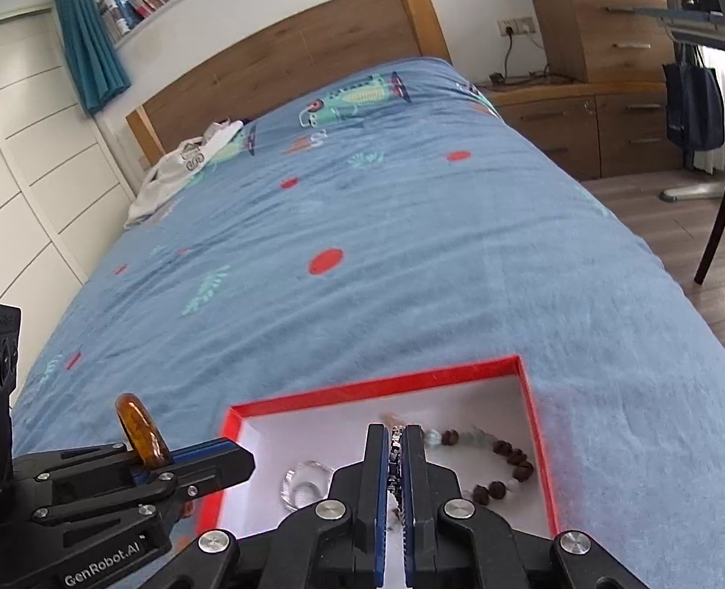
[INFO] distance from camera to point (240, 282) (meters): 0.488
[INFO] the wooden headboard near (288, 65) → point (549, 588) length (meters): 1.804
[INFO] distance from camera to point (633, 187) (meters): 1.182
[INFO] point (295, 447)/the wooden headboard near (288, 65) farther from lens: wooden headboard near (288, 65)
